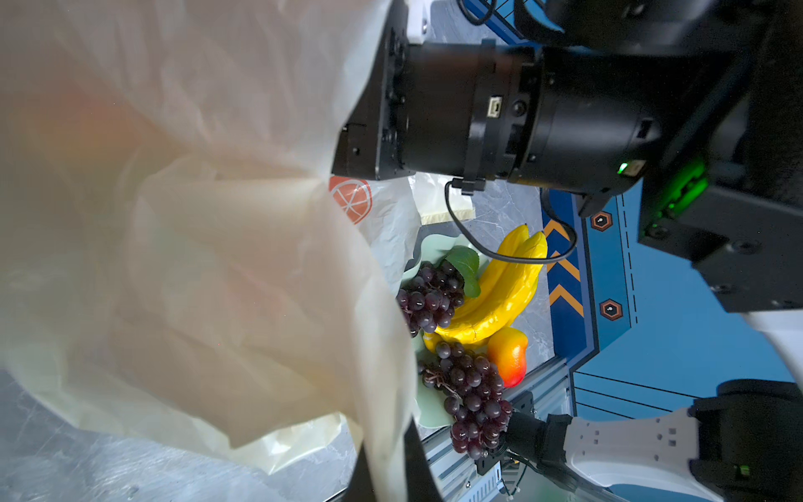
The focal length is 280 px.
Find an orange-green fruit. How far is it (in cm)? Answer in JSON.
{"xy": [508, 342], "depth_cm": 36.9}
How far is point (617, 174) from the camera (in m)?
0.114
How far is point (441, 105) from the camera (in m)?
0.120
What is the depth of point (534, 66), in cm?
11.4
